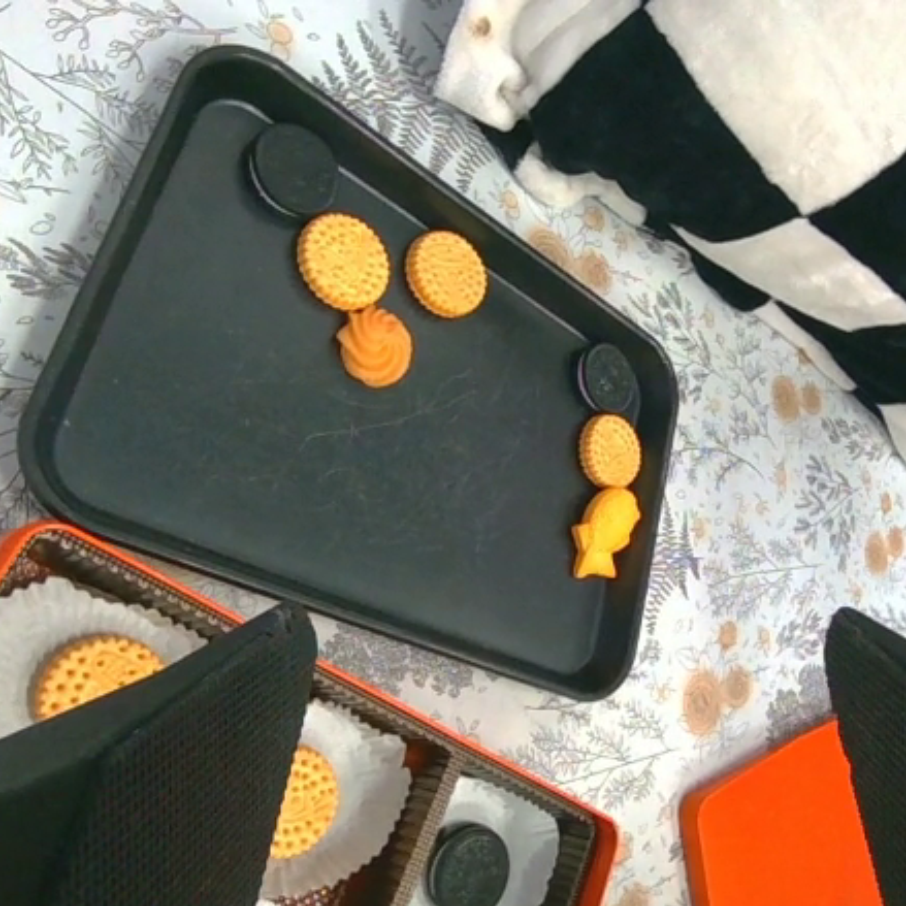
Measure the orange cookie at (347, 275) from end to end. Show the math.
Physical size ≈ 4.8 cm
Edge pixels: (327, 215), (359, 309)
Apparent size = √((359 − 327)² + (309 − 215)²) = 99 px
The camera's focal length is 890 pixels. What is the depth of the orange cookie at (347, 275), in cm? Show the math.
Distance = focal length × physical size ÷ apparent size = 890 × 4.8 ÷ 99 = 43.2 cm
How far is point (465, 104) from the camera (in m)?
0.491
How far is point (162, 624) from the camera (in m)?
0.355
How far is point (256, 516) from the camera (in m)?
0.411
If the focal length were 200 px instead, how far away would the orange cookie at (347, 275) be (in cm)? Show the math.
Distance = focal length × physical size ÷ apparent size = 200 × 4.8 ÷ 99 = 9.7 cm
